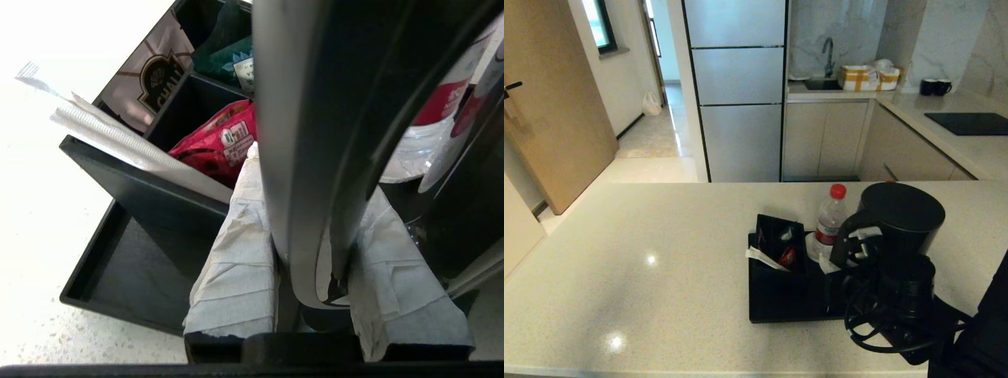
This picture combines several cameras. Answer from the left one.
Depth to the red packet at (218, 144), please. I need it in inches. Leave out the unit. 7.8
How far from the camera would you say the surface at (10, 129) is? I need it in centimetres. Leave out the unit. 31.0
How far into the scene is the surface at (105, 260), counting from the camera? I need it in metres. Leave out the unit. 0.233
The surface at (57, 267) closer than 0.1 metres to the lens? No
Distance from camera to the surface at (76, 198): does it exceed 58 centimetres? No
